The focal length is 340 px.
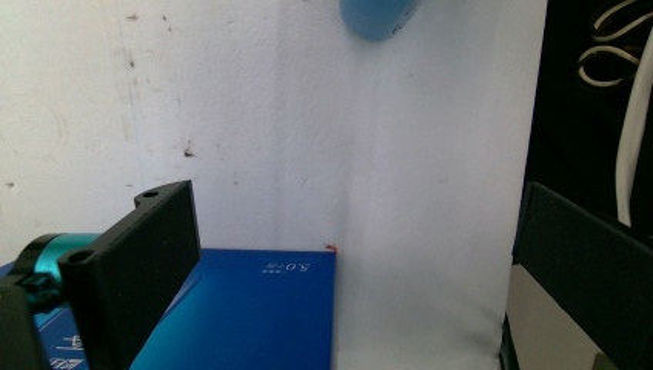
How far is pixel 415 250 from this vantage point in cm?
26.9

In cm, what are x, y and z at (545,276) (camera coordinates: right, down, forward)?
(5.7, 2.4, 8.6)

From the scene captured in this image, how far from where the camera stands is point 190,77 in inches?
9.66

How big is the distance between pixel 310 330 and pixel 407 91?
17.1cm

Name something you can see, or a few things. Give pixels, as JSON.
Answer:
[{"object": "bottle", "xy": [378, 19]}]

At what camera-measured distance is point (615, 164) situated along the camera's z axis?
316mm

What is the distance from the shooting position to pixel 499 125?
9.56 inches

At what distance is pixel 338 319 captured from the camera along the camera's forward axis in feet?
0.944

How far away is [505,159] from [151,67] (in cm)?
27.1

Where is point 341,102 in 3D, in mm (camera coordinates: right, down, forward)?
(10, -60, 244)

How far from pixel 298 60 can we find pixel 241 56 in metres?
0.041

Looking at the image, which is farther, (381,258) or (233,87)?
(381,258)

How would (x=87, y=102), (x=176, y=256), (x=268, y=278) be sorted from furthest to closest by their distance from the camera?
(x=87, y=102)
(x=268, y=278)
(x=176, y=256)

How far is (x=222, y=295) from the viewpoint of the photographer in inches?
8.43

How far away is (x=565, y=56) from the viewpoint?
32.6 cm

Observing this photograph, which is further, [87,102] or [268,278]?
[87,102]

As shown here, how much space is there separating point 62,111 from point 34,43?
0.050 metres

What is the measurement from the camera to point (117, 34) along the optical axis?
0.241 m
